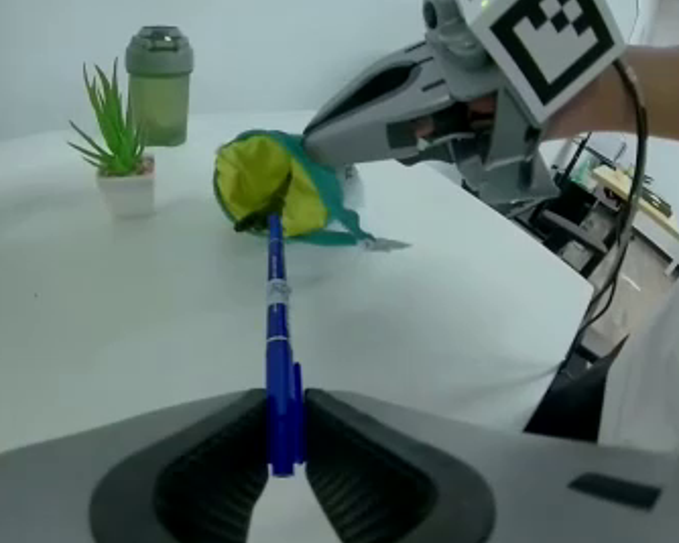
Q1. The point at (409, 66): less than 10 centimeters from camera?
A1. No.

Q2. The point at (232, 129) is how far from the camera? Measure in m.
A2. 0.446 meters.

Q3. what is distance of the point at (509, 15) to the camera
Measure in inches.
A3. 3.9 inches.

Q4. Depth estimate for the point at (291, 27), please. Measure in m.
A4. 0.524 meters.

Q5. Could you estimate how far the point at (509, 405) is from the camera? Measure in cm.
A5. 21.2 centimeters.

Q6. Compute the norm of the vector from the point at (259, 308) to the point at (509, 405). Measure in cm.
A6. 19.7 centimeters.

